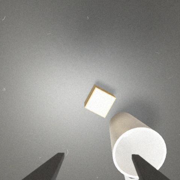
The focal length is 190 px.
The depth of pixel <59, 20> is thirty-two centimetres.
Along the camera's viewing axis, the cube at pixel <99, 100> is thirty centimetres out.
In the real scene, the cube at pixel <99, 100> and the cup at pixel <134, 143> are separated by ten centimetres, point to point.
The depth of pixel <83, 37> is thirty-two centimetres.
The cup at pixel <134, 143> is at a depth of thirty-two centimetres.
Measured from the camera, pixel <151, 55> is thirty-three centimetres away.
